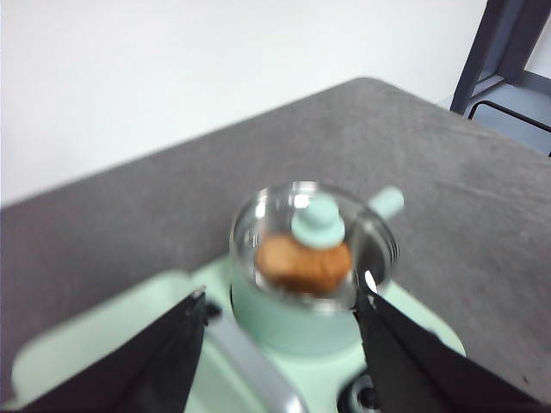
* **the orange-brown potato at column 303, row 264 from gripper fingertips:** 23.6 cm
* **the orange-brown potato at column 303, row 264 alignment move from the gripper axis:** right by 1.9 cm, down by 10.4 cm
